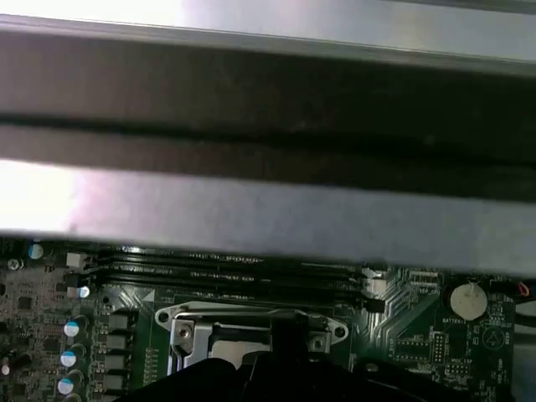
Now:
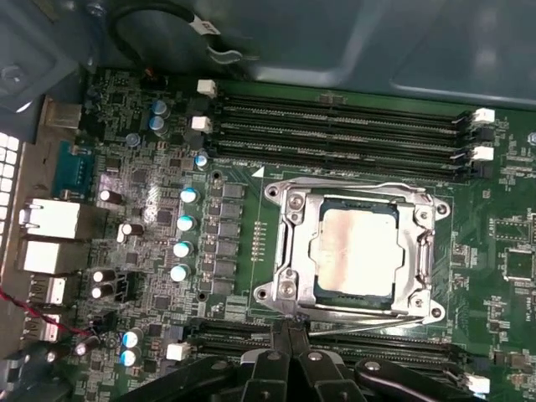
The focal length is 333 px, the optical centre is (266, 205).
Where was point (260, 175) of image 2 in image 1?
[151, 299]
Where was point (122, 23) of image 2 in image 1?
out of view
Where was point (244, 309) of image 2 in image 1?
out of view
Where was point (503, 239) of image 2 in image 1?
[403, 359]
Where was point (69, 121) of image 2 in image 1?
out of view
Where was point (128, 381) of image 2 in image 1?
out of view
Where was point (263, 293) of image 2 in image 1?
out of view
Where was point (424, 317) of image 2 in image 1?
out of view
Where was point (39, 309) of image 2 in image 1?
out of view
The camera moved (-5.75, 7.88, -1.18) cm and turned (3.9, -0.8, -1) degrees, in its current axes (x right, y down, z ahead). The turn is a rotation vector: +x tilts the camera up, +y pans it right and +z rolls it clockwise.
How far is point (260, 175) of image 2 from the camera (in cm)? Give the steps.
In image 1: (151, 299)
Lens distortion: small
Corrected for the turn = (151, 299) rotated by (-3.9, 0.8, 1) degrees = (152, 321)
Shift in y = 321 - 175 = 146 px
Pixels from centre = 321 - 205 = 116 px
Depth = (focal length * move down - pixels from centre * move ahead) / shift = (333 * 7.88 - 116 * (-1.18)) / 146 = (2624.04 - (-136.88)) / 146 = 2760.92 / 146 = 18.9 cm
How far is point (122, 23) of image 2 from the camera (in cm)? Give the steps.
In image 1: out of view, so can't triangulate
Depth by eye ~ 14.7 cm
